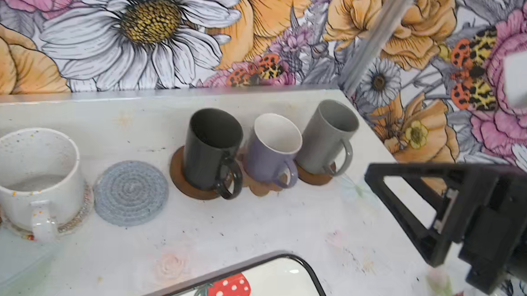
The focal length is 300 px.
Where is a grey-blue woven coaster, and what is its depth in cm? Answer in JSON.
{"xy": [132, 188], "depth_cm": 46.4}
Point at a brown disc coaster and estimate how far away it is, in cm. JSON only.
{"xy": [177, 173], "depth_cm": 50.1}
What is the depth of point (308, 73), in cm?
82.3
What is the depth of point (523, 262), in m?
0.18
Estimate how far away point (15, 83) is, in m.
0.52
